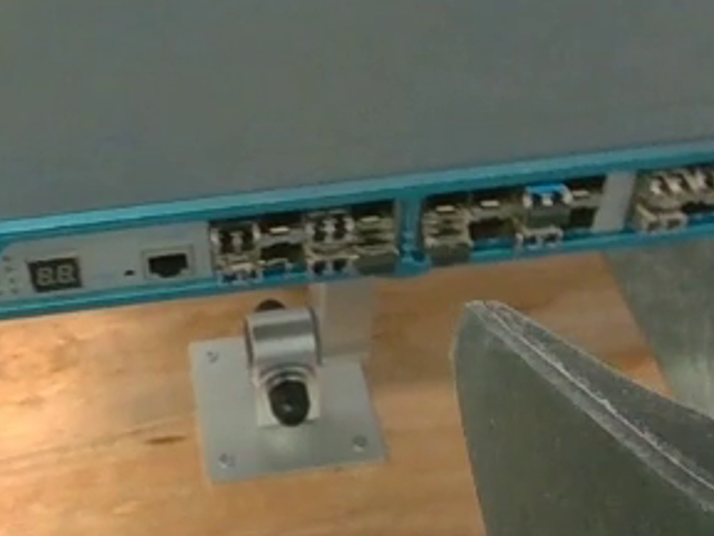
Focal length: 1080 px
Camera-to-pixel column 83, row 522 range? Tell me briefly.
Answer:
It's about 57.8 cm away.
Between pixel column 211, row 445 and pixel column 105, row 147, what's closest to the camera? Tell me briefly.
Answer:
Looks like pixel column 105, row 147.
Would you say pixel column 511, row 93 sits under 50 cm away from the camera? (Y/N)
Answer:
Y
Camera distance of pixel column 214, row 75? Tell me briefly.
Answer:
That's 36.0 cm.
Can you tell how far pixel column 321, row 48 is from the camera? Tell me briefly.
Answer:
Estimated at 37.2 cm.
